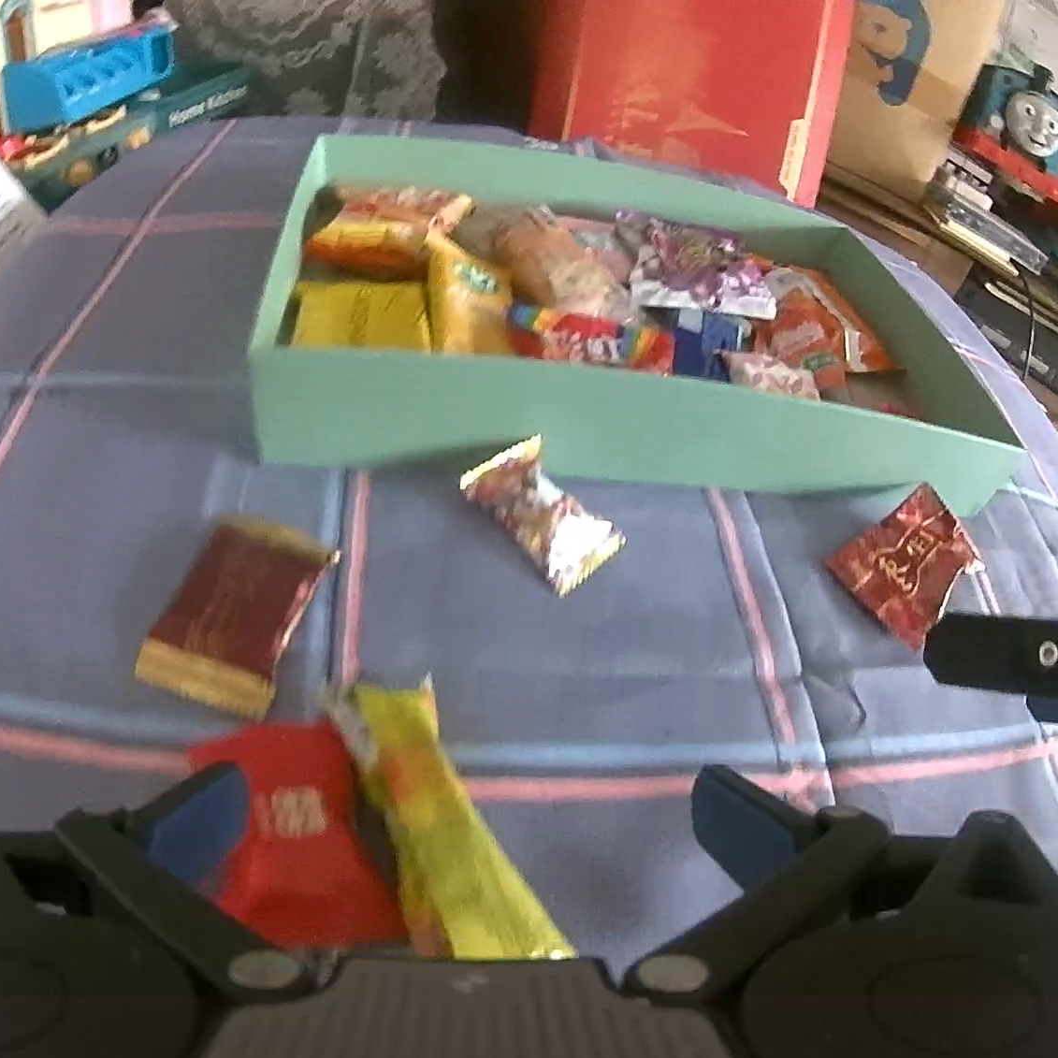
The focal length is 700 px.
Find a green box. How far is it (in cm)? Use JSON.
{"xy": [554, 427], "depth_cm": 26.1}
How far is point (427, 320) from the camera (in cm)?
29.2
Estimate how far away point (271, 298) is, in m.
0.26
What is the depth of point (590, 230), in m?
0.40
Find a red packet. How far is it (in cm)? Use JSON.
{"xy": [297, 866], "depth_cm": 16.8}
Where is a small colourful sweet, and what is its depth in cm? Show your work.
Location: (544, 529)
Opposite edges: (491, 455), (593, 572)
Apparent size = √((593 - 491)² + (572 - 455)²) = 155 px
Physical size ≈ 5.9 cm
Distance from the camera = focal length · physical size / apparent size = 700 · 5.9 / 155 = 26.6 cm
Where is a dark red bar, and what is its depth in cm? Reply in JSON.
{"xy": [236, 618], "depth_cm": 21.9}
